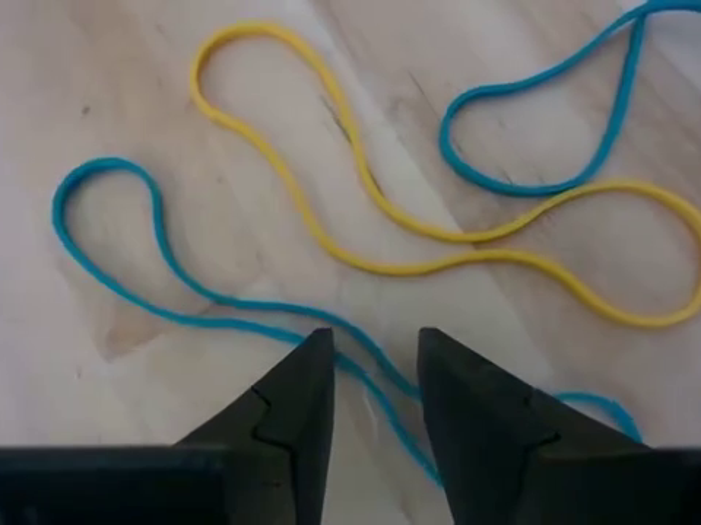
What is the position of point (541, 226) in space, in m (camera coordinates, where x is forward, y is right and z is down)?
(0.109, 0.043, -0.008)

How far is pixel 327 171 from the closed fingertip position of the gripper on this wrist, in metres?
0.043

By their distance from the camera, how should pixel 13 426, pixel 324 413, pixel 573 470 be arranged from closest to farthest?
pixel 573 470
pixel 324 413
pixel 13 426

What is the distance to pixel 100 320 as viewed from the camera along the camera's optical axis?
107 mm

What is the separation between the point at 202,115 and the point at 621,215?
0.103 meters

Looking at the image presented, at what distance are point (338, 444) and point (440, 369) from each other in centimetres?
2.9

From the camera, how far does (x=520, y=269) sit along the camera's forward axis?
107 millimetres

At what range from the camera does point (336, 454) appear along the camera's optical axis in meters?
0.100

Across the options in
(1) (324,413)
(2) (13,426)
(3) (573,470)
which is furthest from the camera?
(2) (13,426)

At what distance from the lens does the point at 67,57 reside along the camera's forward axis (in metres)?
0.120

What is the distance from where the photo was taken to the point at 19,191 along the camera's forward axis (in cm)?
11.3

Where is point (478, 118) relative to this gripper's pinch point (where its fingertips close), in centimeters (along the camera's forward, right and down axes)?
(0.4, 2.4, -5.4)

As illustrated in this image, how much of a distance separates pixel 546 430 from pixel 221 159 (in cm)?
8.9

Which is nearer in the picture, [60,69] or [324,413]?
[324,413]

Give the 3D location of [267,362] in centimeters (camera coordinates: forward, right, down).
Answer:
(10.4, -1.8, 2.2)

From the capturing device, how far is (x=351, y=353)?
104 millimetres

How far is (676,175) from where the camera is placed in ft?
0.367

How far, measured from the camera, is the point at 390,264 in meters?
0.107

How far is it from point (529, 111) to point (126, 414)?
11.7 centimetres

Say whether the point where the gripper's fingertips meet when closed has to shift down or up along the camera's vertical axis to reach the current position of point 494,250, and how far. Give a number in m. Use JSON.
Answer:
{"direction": "up", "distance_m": 0.023}

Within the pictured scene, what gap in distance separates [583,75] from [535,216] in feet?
0.127

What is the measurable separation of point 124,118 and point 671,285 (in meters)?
0.135

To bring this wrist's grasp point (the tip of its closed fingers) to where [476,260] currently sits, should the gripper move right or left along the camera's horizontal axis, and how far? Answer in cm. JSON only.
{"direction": "right", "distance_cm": 2.2}

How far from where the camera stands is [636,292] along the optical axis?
0.351 feet

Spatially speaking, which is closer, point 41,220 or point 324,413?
point 324,413

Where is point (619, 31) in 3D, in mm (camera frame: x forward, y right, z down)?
(119, 67, -57)
